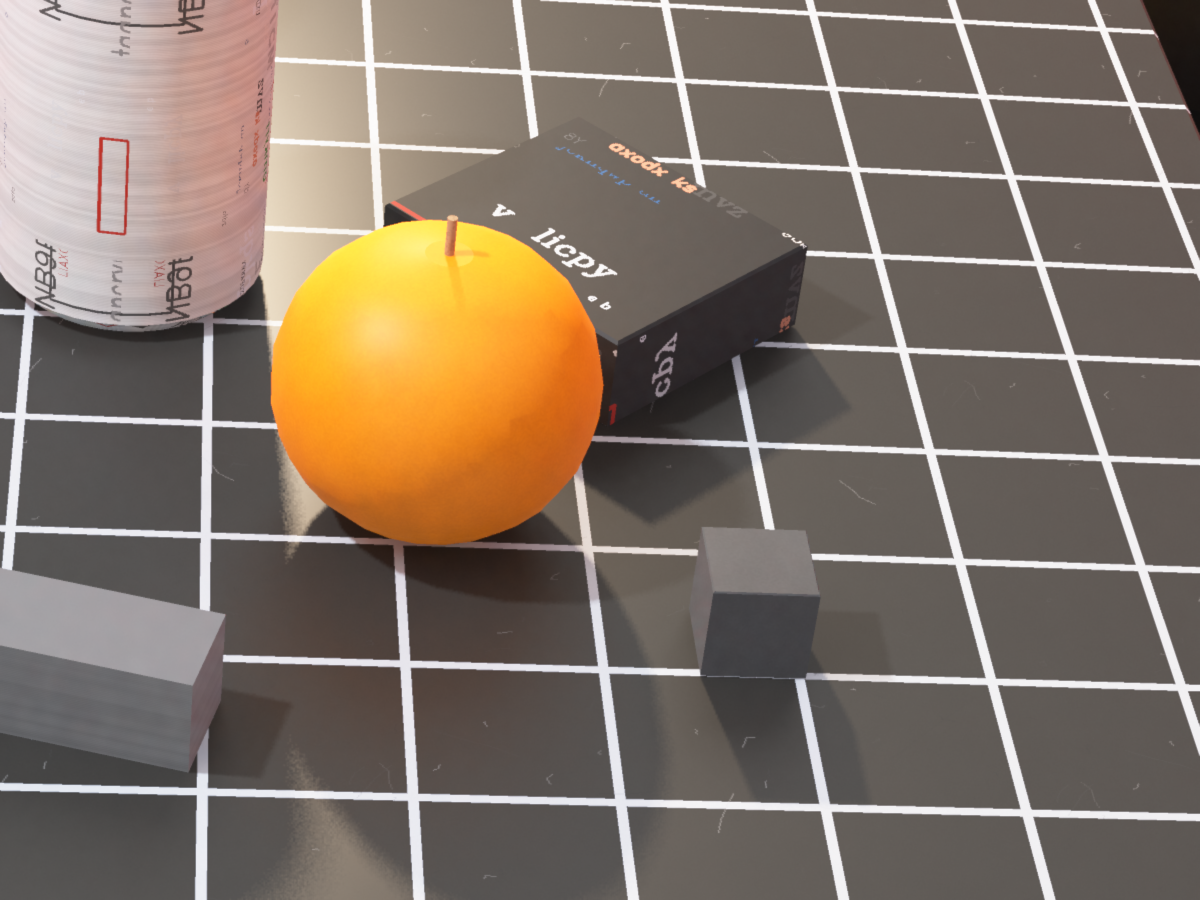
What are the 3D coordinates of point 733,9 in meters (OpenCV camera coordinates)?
(0.043, -0.141, 1.132)

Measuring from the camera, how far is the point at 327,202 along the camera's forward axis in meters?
1.01

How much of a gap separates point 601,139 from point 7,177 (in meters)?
0.17

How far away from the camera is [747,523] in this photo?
35.70 inches

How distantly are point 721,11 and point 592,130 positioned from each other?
140mm

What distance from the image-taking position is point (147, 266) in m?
0.93

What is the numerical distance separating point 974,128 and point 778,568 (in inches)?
10.95

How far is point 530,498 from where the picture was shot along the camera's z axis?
0.86 metres

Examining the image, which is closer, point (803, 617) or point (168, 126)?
point (803, 617)

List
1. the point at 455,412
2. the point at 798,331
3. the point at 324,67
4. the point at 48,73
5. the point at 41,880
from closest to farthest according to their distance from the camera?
the point at 41,880, the point at 455,412, the point at 48,73, the point at 798,331, the point at 324,67

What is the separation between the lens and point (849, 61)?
1112 millimetres

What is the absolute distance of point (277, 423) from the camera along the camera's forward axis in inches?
34.29

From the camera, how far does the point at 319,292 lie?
856 mm

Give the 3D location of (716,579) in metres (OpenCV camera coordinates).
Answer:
(0.028, 0.031, 0.843)

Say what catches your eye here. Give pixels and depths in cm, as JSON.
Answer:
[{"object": "block", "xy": [754, 602], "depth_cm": 84.2}]

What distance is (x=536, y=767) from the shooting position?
0.82 meters

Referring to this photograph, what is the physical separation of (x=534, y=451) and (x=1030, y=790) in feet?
0.47

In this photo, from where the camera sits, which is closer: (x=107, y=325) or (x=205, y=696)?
(x=205, y=696)
